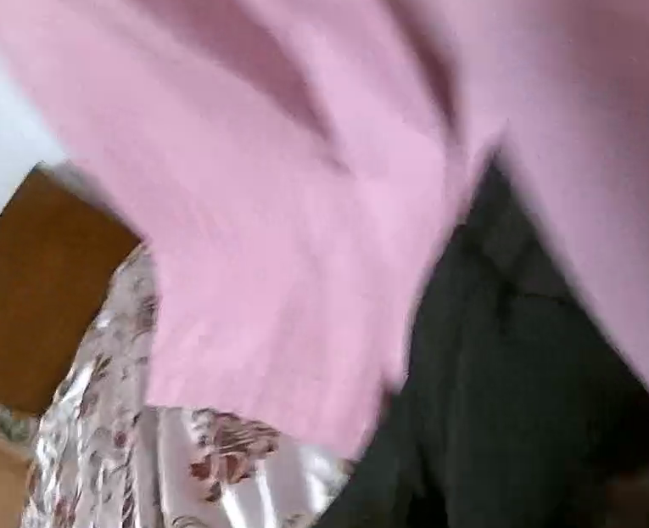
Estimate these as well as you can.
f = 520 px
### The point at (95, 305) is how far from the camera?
153.6 cm

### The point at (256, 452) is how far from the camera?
33.0 cm

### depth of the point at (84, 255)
154.6 cm

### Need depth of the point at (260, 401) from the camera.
36.9 cm

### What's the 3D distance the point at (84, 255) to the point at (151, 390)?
118.8 cm

